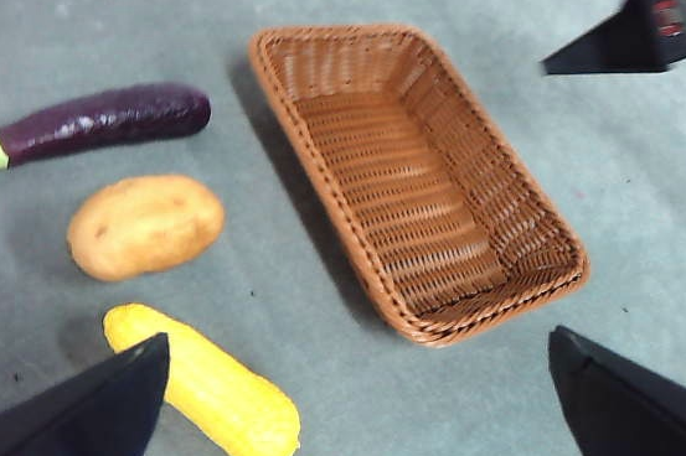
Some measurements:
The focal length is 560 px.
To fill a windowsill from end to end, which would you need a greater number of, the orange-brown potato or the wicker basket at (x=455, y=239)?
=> the orange-brown potato
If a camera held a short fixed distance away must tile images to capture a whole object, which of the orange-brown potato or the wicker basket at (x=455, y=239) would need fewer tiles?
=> the orange-brown potato
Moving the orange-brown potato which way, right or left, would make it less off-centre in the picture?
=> right
